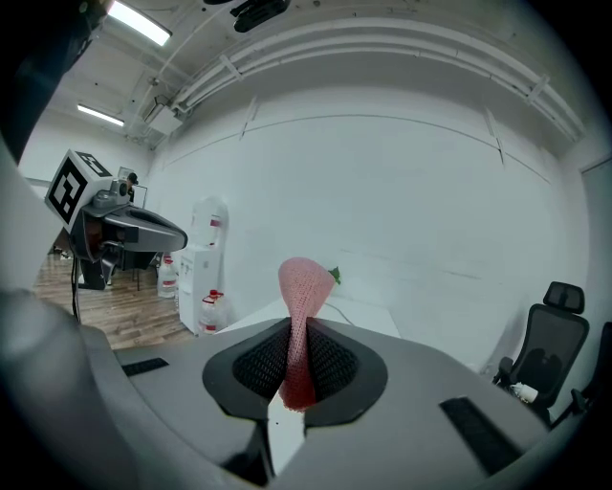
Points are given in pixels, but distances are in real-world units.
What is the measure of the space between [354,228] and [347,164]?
47.8cm

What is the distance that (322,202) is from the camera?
999 millimetres

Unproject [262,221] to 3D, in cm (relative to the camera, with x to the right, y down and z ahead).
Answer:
(-34.3, -20.6, 116.4)

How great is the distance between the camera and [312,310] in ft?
0.354

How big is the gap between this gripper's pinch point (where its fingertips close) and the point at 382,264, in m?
0.904

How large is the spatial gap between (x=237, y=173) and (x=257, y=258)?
891 mm

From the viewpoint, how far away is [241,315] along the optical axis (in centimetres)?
121.8

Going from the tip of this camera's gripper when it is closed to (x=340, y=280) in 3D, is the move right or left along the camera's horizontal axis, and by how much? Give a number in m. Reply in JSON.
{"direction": "right", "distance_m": 0.253}

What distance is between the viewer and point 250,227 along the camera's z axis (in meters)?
1.206

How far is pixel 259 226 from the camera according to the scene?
1.171m

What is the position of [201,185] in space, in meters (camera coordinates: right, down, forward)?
(-1.286, -0.769, 1.518)

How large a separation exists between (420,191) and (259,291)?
1.408m

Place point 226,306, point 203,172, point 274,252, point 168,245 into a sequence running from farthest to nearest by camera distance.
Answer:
point 203,172, point 226,306, point 274,252, point 168,245

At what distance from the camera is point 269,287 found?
44.14 inches

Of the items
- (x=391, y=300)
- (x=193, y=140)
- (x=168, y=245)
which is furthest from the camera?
(x=193, y=140)

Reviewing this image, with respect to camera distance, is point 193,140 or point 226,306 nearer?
point 226,306

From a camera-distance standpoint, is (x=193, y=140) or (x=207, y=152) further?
(x=193, y=140)

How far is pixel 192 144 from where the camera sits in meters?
1.752

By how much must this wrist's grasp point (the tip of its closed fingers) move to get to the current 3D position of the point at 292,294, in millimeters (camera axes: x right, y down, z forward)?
(-3, -14, 9)

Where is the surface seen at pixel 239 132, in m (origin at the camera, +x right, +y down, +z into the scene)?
(-0.748, -1.325, 1.349)

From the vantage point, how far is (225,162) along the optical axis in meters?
1.383

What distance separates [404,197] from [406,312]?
2.468 feet

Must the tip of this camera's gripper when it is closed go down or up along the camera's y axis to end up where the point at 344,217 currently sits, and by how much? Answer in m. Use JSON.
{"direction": "up", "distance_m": 0.246}

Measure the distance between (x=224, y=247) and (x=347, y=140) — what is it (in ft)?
4.707

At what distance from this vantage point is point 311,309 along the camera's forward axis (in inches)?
4.24

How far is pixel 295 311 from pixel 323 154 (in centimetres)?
119.1

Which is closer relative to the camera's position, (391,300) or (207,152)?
(391,300)
